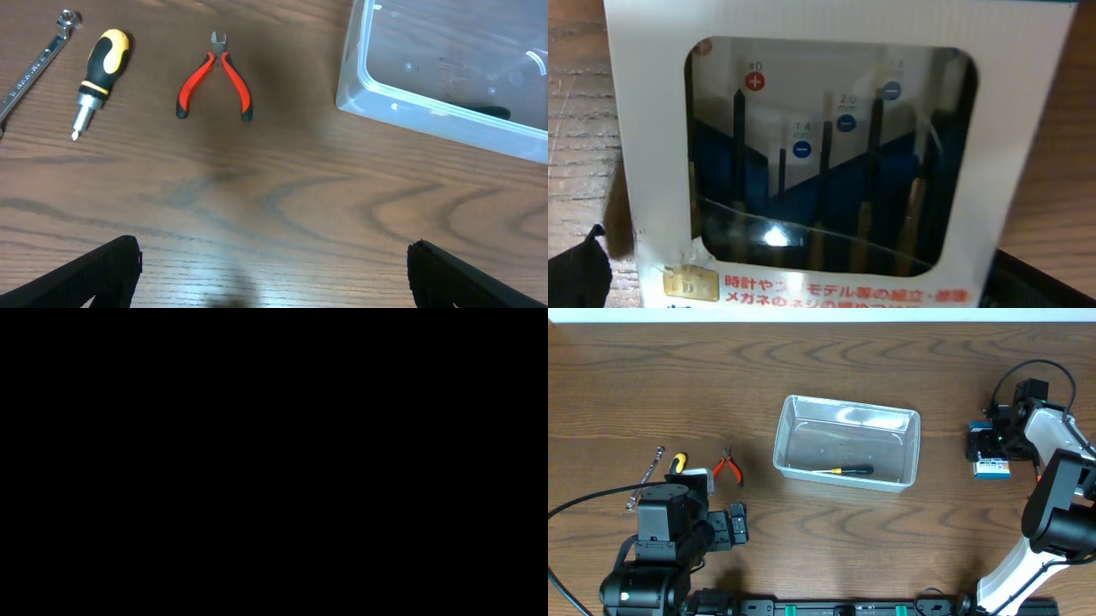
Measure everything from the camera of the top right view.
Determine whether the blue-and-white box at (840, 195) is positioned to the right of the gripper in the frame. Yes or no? Yes.
